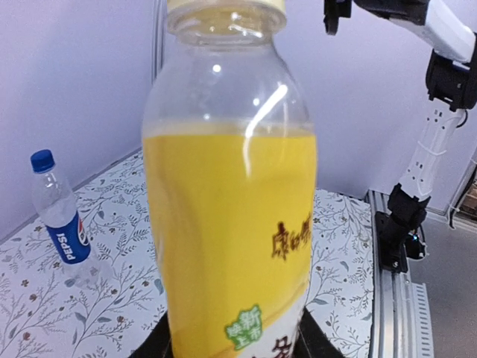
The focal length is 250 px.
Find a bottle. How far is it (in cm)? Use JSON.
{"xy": [231, 162], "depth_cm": 4.2}
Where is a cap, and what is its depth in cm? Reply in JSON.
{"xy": [42, 160], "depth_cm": 24.2}
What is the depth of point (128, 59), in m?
0.642
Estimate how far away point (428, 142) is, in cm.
35.7
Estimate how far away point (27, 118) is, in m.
0.409
